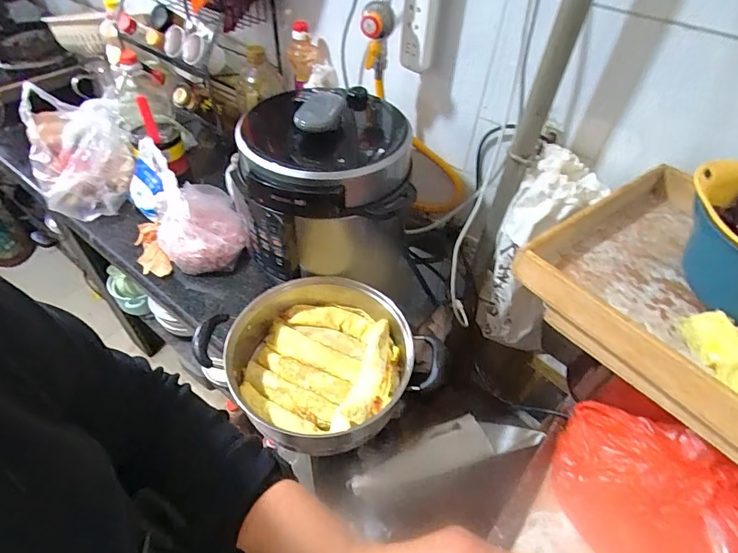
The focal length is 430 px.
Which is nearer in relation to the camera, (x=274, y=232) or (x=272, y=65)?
(x=274, y=232)

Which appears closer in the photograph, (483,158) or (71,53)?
(483,158)

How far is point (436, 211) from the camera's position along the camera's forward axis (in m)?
0.86

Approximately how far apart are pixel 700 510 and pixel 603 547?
0.11 meters

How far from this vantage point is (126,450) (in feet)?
0.93

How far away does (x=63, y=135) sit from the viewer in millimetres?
903

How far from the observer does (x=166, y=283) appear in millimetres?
757

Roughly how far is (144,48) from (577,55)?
865 mm

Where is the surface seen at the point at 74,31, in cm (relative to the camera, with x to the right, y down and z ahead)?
(-76.6, -63.8, 110.9)

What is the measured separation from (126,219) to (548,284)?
804 millimetres

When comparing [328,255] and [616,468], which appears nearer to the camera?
[616,468]

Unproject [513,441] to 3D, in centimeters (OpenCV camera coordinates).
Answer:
(23.3, 26.8, 69.2)

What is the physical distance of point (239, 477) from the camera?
0.968 feet

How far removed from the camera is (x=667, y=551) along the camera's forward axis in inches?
17.41

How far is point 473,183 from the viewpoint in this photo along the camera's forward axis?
0.82 meters

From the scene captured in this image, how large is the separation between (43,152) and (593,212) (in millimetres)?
1010

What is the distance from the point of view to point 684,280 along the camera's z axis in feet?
1.61

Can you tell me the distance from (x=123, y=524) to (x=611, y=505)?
18.86 inches

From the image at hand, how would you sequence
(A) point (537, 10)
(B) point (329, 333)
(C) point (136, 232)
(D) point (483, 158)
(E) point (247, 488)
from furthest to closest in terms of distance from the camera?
(C) point (136, 232), (D) point (483, 158), (B) point (329, 333), (A) point (537, 10), (E) point (247, 488)

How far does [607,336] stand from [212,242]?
0.61 meters

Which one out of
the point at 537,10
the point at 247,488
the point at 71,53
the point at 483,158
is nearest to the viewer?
the point at 247,488

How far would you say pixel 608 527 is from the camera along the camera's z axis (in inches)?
18.61

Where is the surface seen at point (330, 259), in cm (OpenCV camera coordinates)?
(-7.2, -3.1, 79.4)
